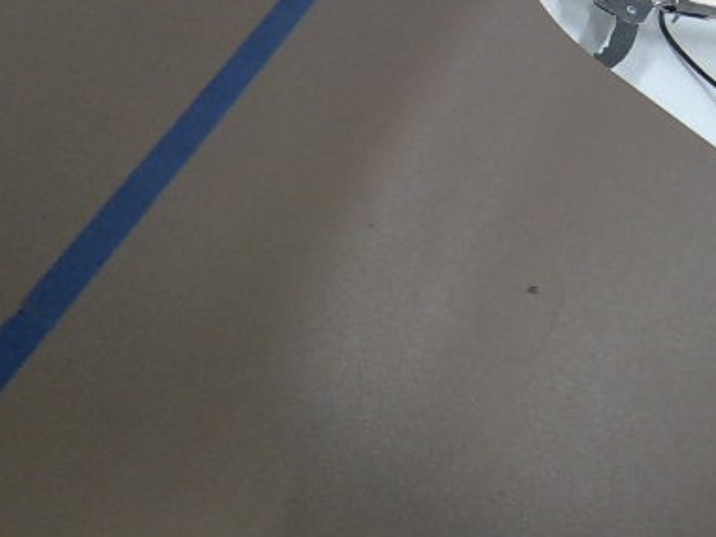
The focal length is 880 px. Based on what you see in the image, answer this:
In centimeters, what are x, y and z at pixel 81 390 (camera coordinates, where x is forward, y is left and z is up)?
(23.1, 7.0, -3.1)

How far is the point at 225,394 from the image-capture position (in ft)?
0.80

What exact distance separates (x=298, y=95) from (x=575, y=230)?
0.360 ft

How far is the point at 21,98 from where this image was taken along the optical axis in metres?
0.26

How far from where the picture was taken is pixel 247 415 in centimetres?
24.4

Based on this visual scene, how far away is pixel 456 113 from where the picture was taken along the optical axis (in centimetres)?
31.4

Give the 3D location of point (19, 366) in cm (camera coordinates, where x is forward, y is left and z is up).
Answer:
(22.8, 8.4, -2.4)

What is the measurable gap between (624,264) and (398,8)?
12.7cm

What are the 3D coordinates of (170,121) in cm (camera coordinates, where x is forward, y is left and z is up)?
(27.2, 5.6, 4.5)

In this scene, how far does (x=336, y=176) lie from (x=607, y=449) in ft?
0.41

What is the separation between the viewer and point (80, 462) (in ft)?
0.73

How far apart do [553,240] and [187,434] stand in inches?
5.70

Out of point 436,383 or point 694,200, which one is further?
point 694,200

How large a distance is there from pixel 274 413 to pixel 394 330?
1.85 inches

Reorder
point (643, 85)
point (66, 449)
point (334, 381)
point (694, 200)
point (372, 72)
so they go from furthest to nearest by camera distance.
point (643, 85) > point (694, 200) > point (372, 72) > point (334, 381) > point (66, 449)

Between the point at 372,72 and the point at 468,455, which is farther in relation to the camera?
the point at 372,72

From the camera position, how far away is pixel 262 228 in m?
0.27

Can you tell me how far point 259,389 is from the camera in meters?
0.25

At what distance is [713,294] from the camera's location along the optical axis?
1.070ft

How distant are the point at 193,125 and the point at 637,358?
16.8 centimetres

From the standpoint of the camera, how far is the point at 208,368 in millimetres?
245

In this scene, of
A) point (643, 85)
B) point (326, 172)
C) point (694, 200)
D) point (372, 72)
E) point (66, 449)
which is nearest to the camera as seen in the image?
point (66, 449)

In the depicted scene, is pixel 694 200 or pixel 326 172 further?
pixel 694 200
